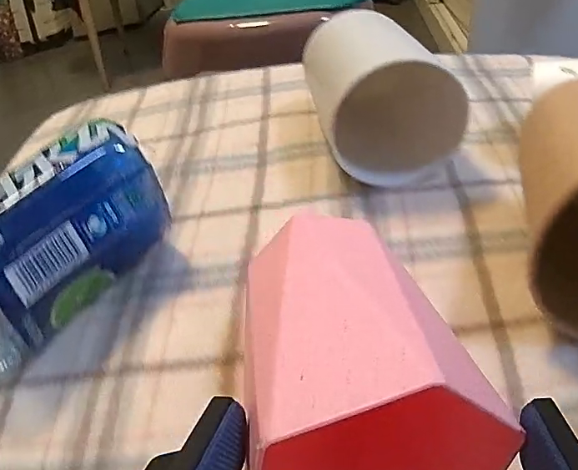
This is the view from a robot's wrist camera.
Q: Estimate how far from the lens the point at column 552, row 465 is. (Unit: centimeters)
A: About 8.0 cm
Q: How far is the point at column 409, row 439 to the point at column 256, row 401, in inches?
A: About 1.3 in
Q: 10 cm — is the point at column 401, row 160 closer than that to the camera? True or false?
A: False
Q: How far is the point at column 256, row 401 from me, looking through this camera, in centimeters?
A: About 10.5 cm
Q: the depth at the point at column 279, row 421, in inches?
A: About 3.7 in
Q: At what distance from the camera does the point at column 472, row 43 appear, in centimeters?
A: About 115.1 cm
